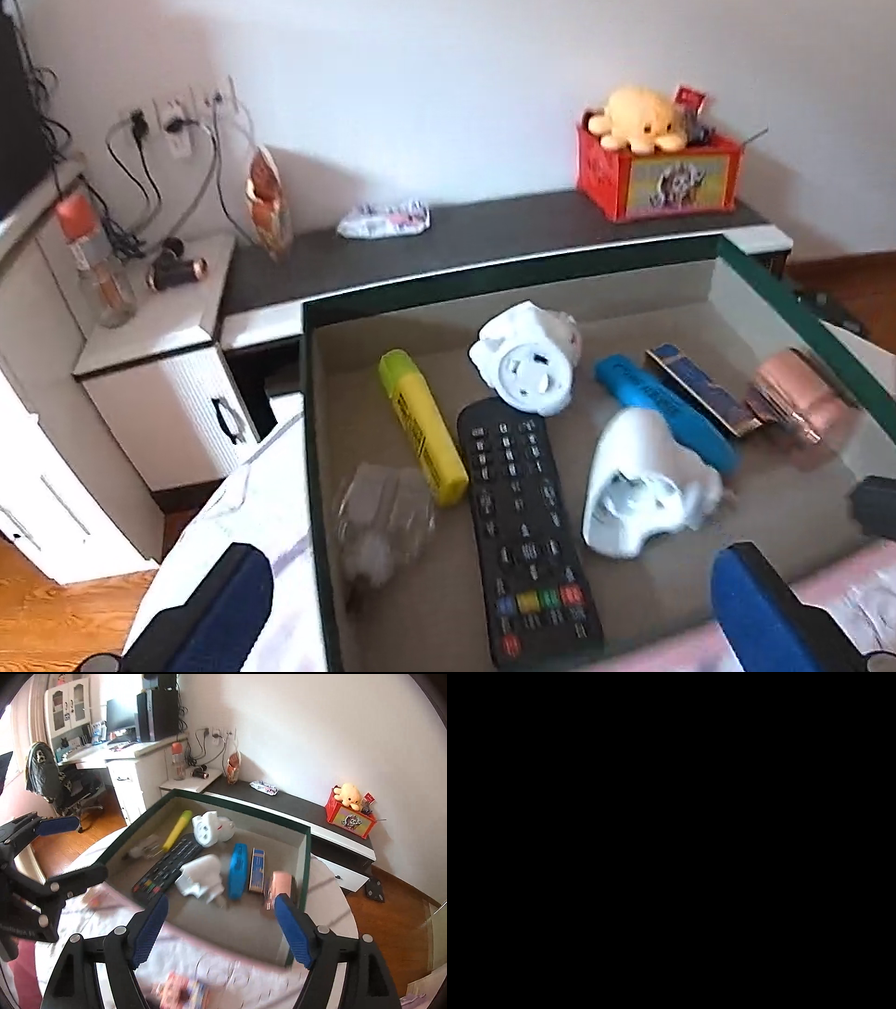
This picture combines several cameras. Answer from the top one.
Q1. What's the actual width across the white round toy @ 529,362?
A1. 2.0 inches

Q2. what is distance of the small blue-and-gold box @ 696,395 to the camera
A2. 11.8 inches

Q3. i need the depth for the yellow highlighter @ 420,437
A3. 11.0 inches

